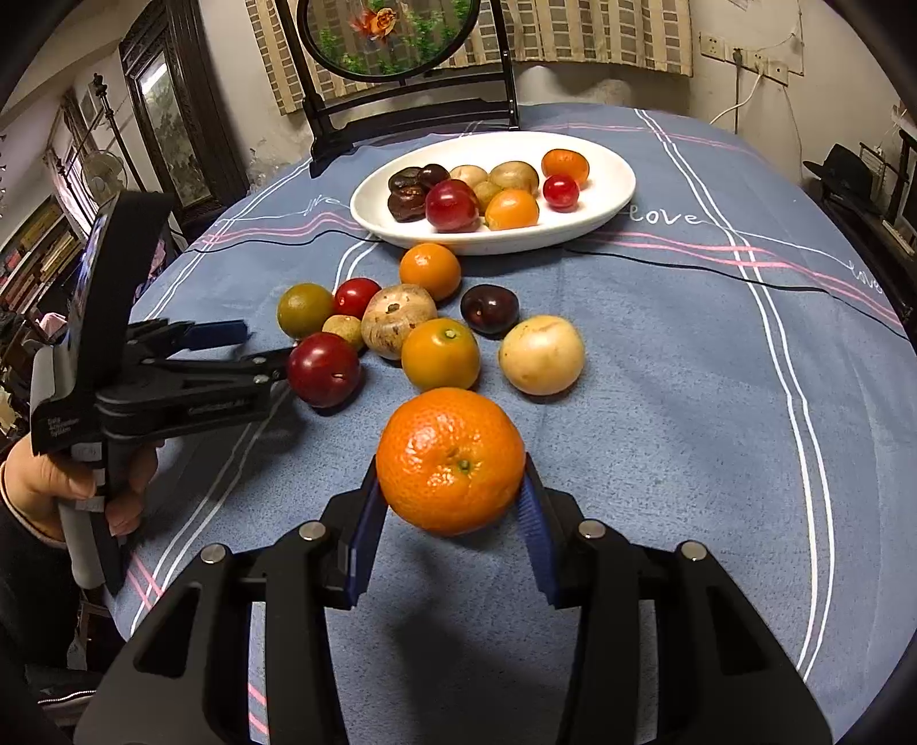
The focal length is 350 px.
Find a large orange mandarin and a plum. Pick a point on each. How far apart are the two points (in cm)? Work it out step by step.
Large orange mandarin: pixel (451, 461), depth: about 9.2 cm
Plum: pixel (324, 369), depth: about 16.6 cm
Difference in the image plane: about 6.8 cm
Depth difference = 16.6 - 9.2 = 7.4 cm
Total distance = sqrt(difference in the image plane^2 + depth difference^2) = sqrt(6.8^2 + 7.4^2) = 10.0 cm
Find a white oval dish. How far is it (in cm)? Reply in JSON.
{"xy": [607, 189], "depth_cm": 25.8}
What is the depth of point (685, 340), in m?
0.165
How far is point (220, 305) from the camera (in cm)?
28.9
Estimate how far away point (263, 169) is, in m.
1.272
